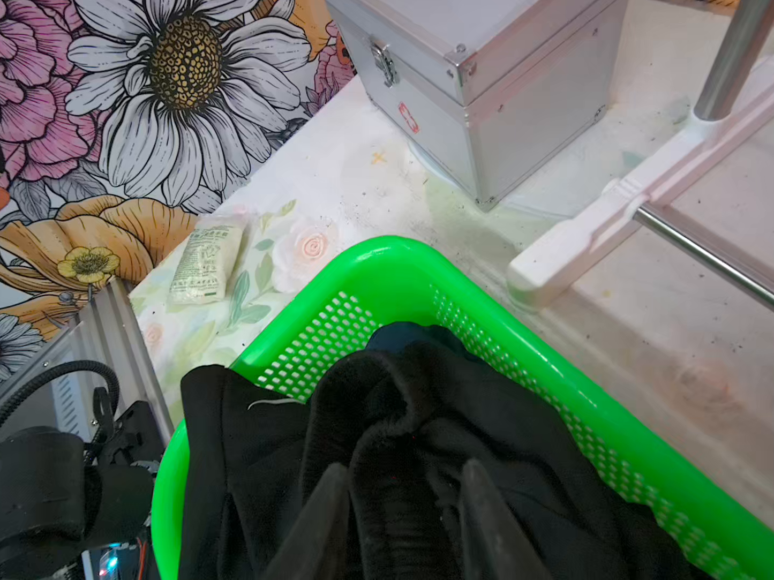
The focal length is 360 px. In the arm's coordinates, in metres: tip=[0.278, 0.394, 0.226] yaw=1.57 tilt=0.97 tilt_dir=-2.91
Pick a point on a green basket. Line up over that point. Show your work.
Green basket: at (389, 279)
Spot straight below the gripper: (497, 474)
Gap right in the picture ≈ -0.063 m
Gap up in the picture ≈ 0.130 m
Picture right, in the arm's axes = (cos(yaw), sin(yaw)) = (cos(1.57), sin(1.57)) = (0.001, 1.000)
Picture up, in the arm's axes = (-sin(yaw), cos(yaw)) = (-1.000, 0.001)
Move = gap right * picture right + gap up * picture up = -0.063 * (0.001, 1.000) + 0.130 * (-1.000, 0.001) = (-0.130, -0.063) m
New position = tip + move = (0.278, 0.394) + (-0.130, -0.063) = (0.148, 0.331) m
Distance to move = sqrt((-0.130)^2 + (-0.063)^2) = 0.144 m
Already lined up (within 0.02 m)? 0.144 >= 0.02, so no
